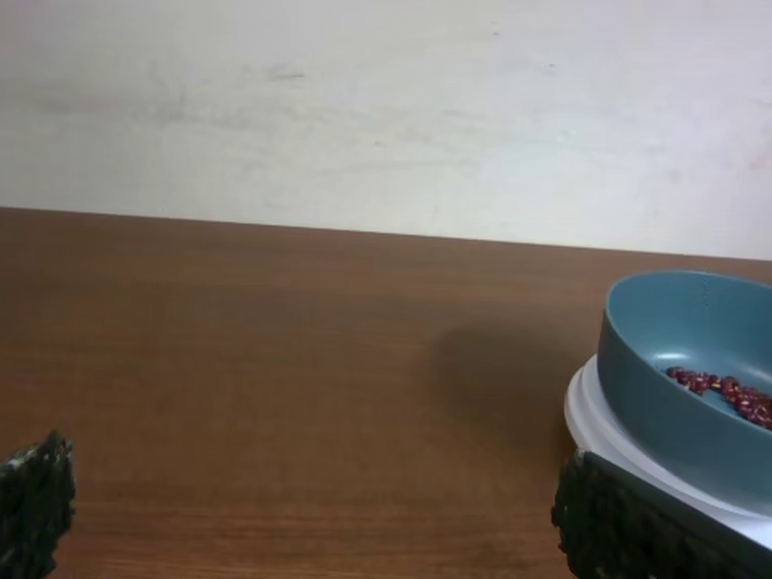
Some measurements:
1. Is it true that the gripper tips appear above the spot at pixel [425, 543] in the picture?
Yes.
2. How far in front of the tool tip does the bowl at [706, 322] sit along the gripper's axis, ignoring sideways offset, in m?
Approximately 0.238 meters.
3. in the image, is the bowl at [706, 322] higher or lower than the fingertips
In the image, the bowl at [706, 322] appears higher than the fingertips.
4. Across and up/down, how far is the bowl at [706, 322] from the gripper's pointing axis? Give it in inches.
Move the gripper 10.3 inches right and 4.1 inches down.
